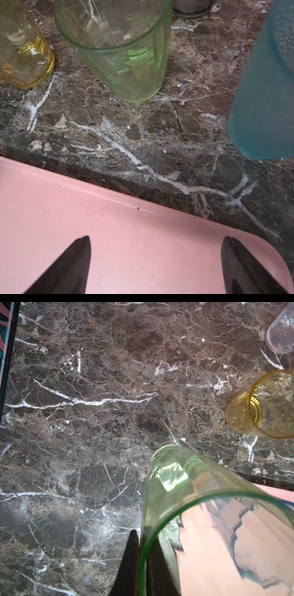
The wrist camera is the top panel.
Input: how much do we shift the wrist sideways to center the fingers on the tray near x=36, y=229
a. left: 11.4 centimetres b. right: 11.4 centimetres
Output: a. left: 11.4 centimetres
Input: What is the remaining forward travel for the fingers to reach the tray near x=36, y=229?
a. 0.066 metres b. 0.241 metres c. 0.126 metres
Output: a. 0.066 metres
